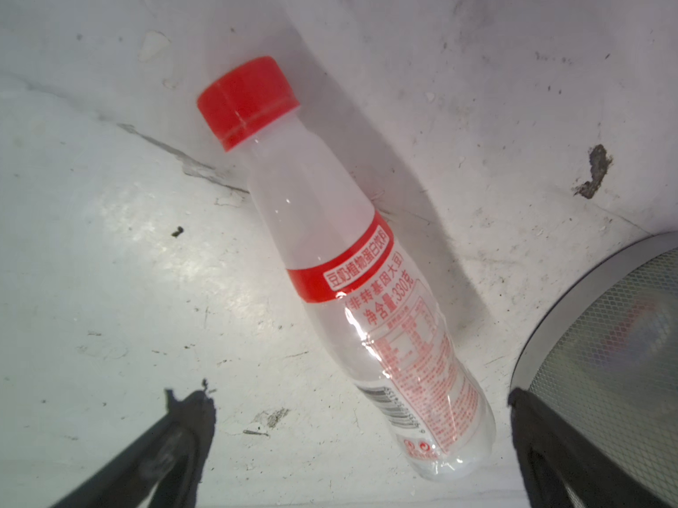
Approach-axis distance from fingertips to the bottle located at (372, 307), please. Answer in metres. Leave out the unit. 0.024
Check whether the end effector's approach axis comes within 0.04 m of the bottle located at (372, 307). Yes
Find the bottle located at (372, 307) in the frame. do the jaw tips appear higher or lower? Lower
